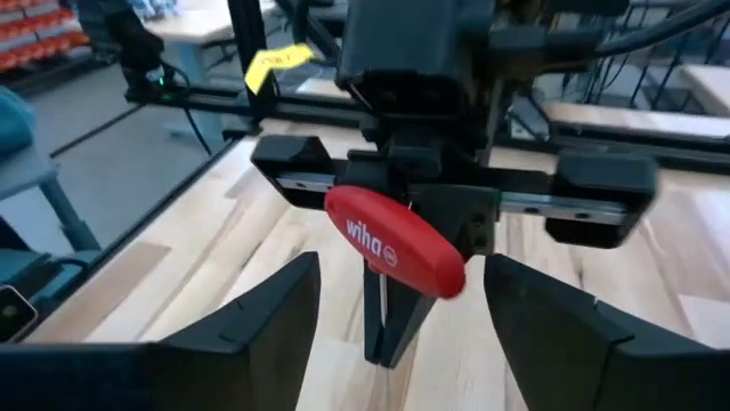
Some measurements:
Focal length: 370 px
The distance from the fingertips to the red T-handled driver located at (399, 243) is 0.010 m.
